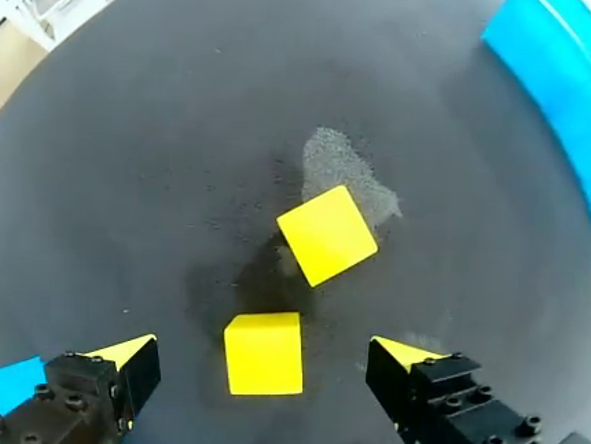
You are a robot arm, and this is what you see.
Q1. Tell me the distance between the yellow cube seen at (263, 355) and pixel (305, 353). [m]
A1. I'd say 0.037 meters.

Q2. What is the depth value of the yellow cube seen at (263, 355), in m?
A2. 0.103 meters or so.

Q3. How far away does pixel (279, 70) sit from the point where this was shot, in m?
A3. It's roughly 0.150 meters from the lens.

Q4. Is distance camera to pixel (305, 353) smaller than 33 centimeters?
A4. Yes

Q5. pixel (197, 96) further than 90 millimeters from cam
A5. Yes

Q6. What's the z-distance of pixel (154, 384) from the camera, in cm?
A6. It's roughly 9.8 centimeters from the lens.

